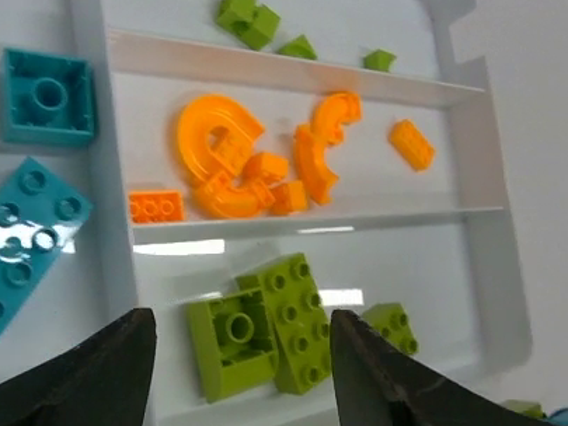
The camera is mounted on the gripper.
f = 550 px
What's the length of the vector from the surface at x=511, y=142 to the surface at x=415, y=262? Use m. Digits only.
0.160
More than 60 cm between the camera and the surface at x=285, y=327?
nope
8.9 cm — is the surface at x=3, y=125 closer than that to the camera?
nope
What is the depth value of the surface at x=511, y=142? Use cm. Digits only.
44.2
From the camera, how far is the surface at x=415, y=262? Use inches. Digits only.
13.7
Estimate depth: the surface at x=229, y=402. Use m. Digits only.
0.254
